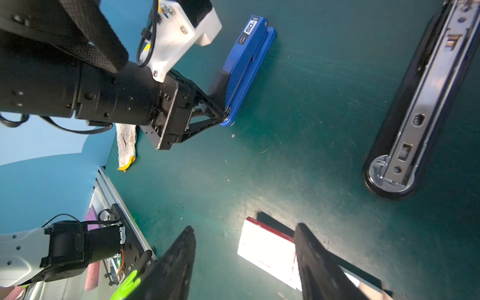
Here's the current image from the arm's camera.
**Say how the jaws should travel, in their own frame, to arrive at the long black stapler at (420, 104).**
13.4 cm to the right, 5.2 cm up, 5.8 cm forward

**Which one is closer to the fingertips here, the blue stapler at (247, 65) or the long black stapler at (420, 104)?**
the long black stapler

